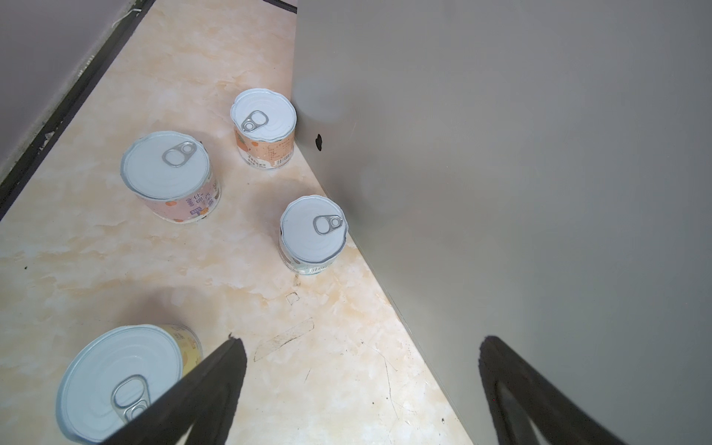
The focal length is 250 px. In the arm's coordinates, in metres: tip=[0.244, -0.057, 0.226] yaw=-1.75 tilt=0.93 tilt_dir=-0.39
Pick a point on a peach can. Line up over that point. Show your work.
Peach can: pixel (263, 113)
Spot straight below the gripper: (304, 343)
Gap right in the picture ~ -0.076 m
Gap up in the picture ~ 0.236 m
Picture right, in the arm's axes = (cos(yaw), sin(yaw)) = (cos(-1.75), sin(-1.75)) = (-0.178, -0.984)
Picture up, in the arm's axes = (-sin(yaw), cos(yaw)) = (0.984, -0.178)
Move = gap right * picture right + gap up * picture up = -0.076 * (-0.178, -0.984) + 0.236 * (0.984, -0.178) = (0.246, 0.033) m
Target = tip + move = (0.244, -0.057) + (0.246, 0.033) = (0.490, -0.024) m
Distance to move = sqrt(0.246**2 + 0.033**2) = 0.248 m
Lined up to begin with (within 0.02 m)? 0.248 >= 0.02, so no
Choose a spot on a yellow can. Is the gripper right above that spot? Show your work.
Yellow can: pixel (186, 339)
Spot straight below the gripper: (304, 343)
Gap right in the picture ~ -0.110 m
Gap up in the picture ~ 0.005 m
Picture right, in the arm's axes = (cos(yaw), sin(yaw)) = (cos(-1.75), sin(-1.75)) = (-0.178, -0.984)
Picture up, in the arm's axes = (-sin(yaw), cos(yaw)) = (0.984, -0.178)
Move = gap right * picture right + gap up * picture up = -0.110 * (-0.178, -0.984) + 0.005 * (0.984, -0.178) = (0.025, 0.107) m
Target = tip + move = (0.244, -0.057) + (0.025, 0.107) = (0.269, 0.050) m
Distance to move = sqrt(0.025**2 + 0.107**2) = 0.110 m
Lined up (within 0.02 m)? 0.110 >= 0.02, so no
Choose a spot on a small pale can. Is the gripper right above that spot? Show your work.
Small pale can: pixel (167, 172)
Spot straight below the gripper: (304, 343)
Gap right in the picture ~ -0.153 m
Gap up in the picture ~ 0.145 m
Picture right, in the arm's axes = (cos(yaw), sin(yaw)) = (cos(-1.75), sin(-1.75)) = (-0.178, -0.984)
Picture up, in the arm's axes = (-sin(yaw), cos(yaw)) = (0.984, -0.178)
Move = gap right * picture right + gap up * picture up = -0.153 * (-0.178, -0.984) + 0.145 * (0.984, -0.178) = (0.170, 0.125) m
Target = tip + move = (0.244, -0.057) + (0.170, 0.125) = (0.414, 0.068) m
Distance to move = sqrt(0.170**2 + 0.125**2) = 0.211 m
Lined up (within 0.02 m)? 0.211 >= 0.02, so no
